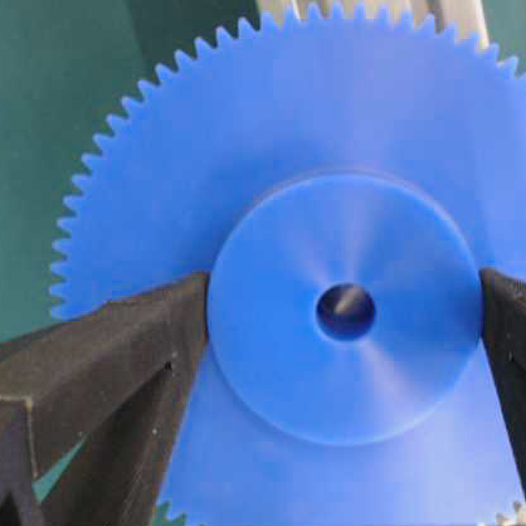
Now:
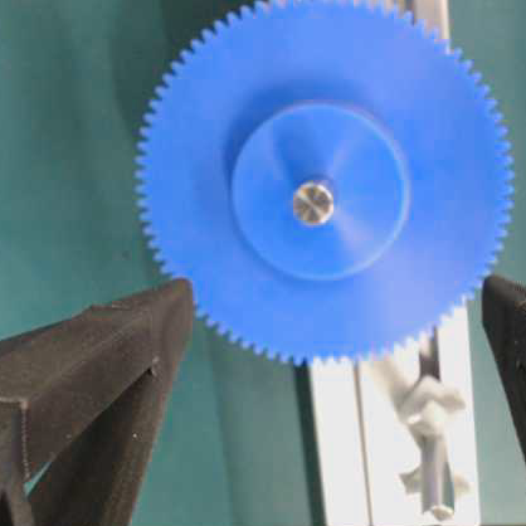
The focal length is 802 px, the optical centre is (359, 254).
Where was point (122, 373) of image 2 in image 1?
on the gripper
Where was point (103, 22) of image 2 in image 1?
[69, 55]
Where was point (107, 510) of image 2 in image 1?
on the gripper
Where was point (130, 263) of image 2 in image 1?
hidden
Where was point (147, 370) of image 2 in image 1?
on the gripper
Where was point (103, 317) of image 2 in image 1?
on the gripper
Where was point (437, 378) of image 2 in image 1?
out of view
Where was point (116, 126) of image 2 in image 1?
hidden
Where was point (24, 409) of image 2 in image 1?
on the gripper
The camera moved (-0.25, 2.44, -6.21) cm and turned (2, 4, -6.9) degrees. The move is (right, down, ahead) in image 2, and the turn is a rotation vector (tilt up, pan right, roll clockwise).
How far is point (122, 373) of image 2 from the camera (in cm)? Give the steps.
In image 1: it moves with the camera, so can't triangulate
Depth by eye ≈ 13.2 cm
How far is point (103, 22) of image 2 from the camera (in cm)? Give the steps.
In image 1: (69, 55)
Lens distortion: small
Without the rotation = (69, 55) rotated by (-2, -4, 6.9) degrees = (32, 42)
Disparity in x = 32 − 103 = -71 px
Pixels from centre = 32 − 359 = -327 px
Depth = (focal length × move right − pixels from centre × move ahead) / disparity = (802 × (-0.25) − (-327) × (-6.21)) / (-71) = (-200.5 − 2030.67) / (-71) = -2231.17 / (-71) = 31.4 cm
